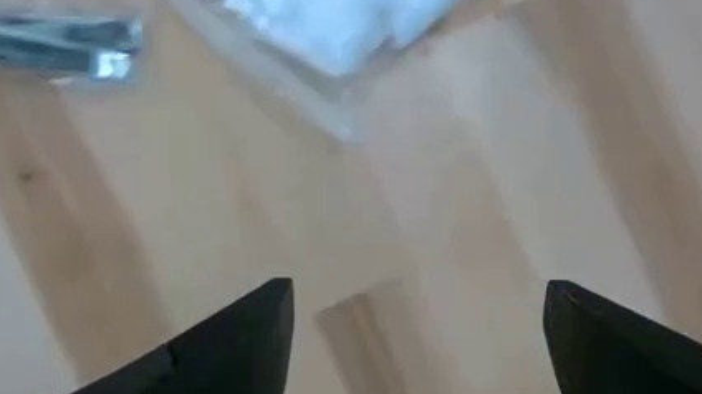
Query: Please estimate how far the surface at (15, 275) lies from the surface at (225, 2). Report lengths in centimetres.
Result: 12.9 centimetres
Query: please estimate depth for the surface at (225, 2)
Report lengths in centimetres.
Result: 20.8 centimetres
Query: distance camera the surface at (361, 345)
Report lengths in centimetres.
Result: 20.9 centimetres
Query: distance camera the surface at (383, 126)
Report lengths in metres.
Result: 0.211 metres
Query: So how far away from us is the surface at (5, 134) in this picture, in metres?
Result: 0.203 metres
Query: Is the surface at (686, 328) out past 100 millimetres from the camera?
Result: yep
